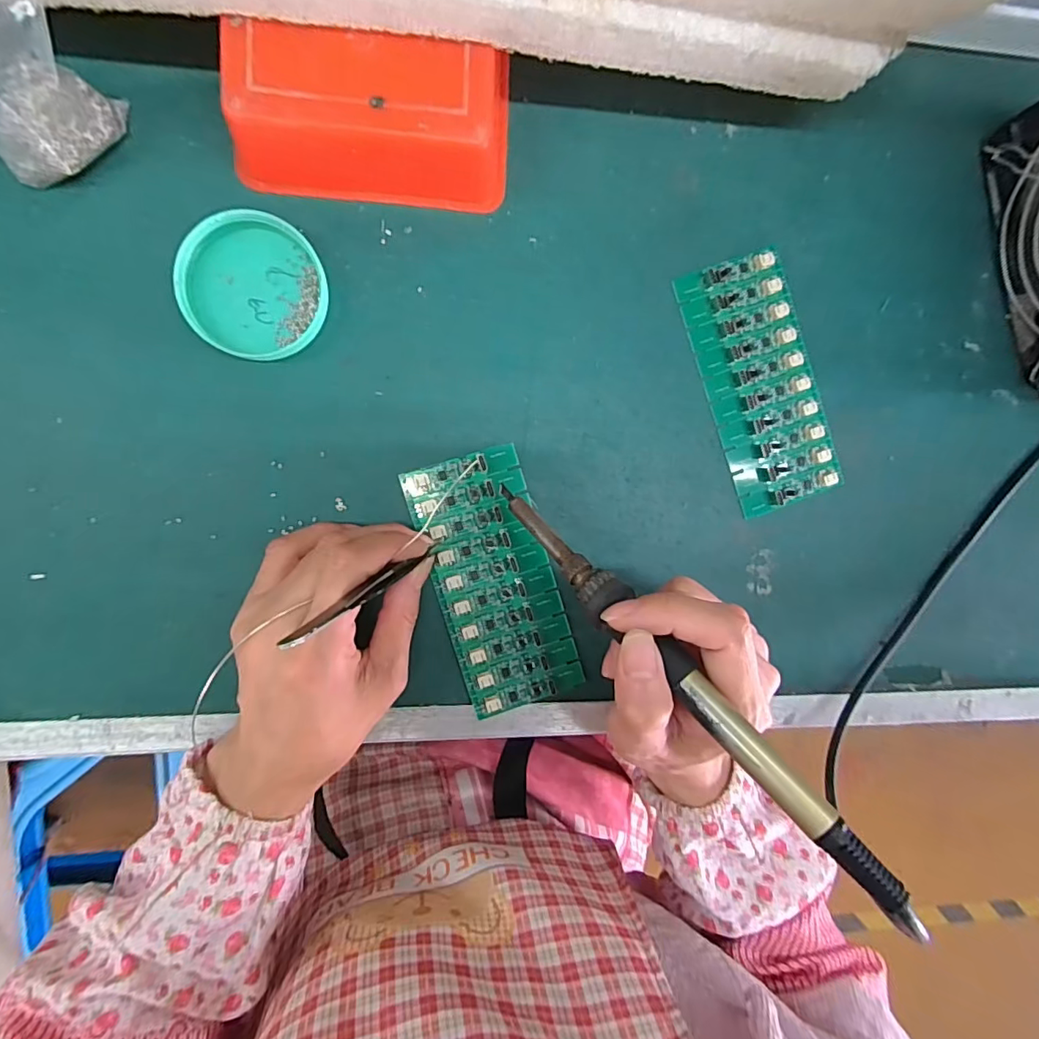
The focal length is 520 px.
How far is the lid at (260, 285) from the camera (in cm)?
25.6
